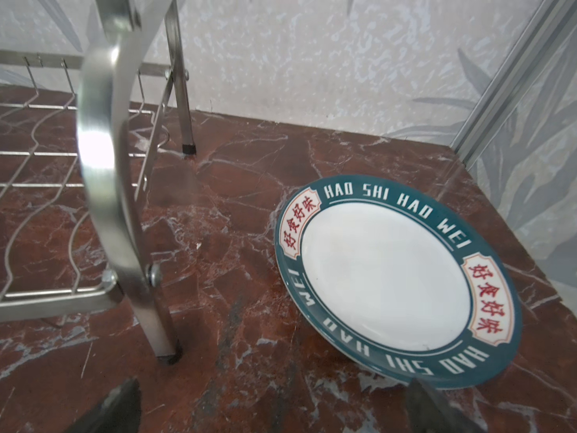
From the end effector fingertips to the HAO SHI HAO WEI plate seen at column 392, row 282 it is 0.177 meters.
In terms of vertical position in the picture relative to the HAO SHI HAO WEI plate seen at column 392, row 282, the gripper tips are further down.
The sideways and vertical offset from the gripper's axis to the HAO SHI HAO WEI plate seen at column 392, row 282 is 0.110 meters to the right and 0.050 meters down.
